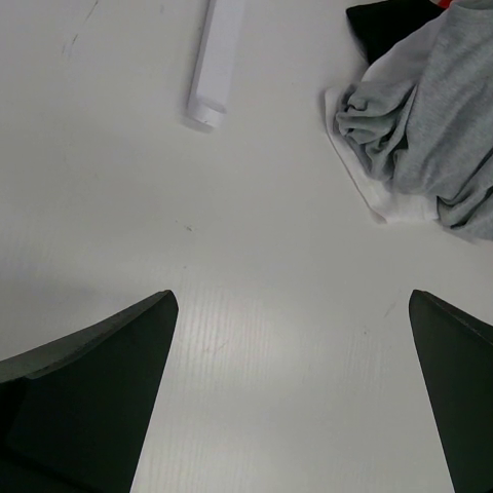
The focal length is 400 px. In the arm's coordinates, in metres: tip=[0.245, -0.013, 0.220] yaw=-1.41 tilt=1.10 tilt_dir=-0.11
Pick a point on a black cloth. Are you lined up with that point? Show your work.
Black cloth: pixel (379, 25)
Spot straight below the gripper: (175, 307)
Gap right in the picture ≈ 0.210 m
Gap up in the picture ≈ 0.321 m
Picture right, in the arm's axes = (cos(yaw), sin(yaw)) = (cos(-1.41), sin(-1.41)) = (0.160, -0.987)
Picture up, in the arm's axes = (-sin(yaw), cos(yaw)) = (0.987, 0.160)
Move = gap right × picture right + gap up × picture up = 0.210 × (0.160, -0.987) + 0.321 × (0.987, 0.160) = (0.350, -0.156) m
New position = tip + move = (0.245, -0.013) + (0.350, -0.156) = (0.595, -0.169) m
Distance to move = √(0.350² + (-0.156)²) = 0.383 m
Lined up (within 0.02 m)? 0.383 ≥ 0.02, so no
